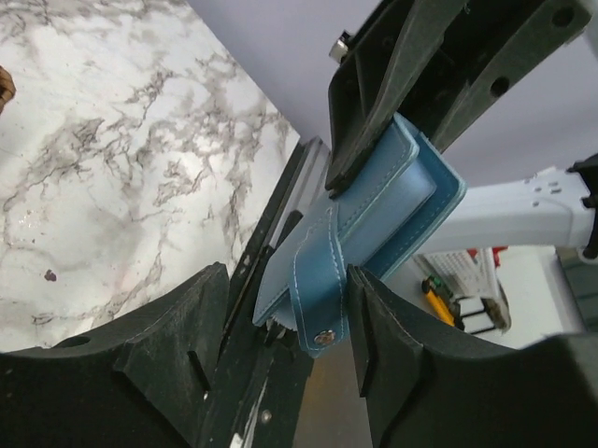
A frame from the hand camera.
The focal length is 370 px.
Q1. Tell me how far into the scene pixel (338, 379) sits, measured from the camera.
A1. 19.2 in

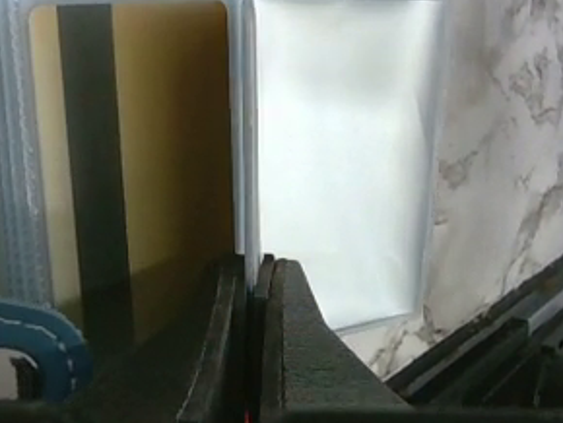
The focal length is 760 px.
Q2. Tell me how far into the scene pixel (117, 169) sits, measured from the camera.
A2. 5.3 in

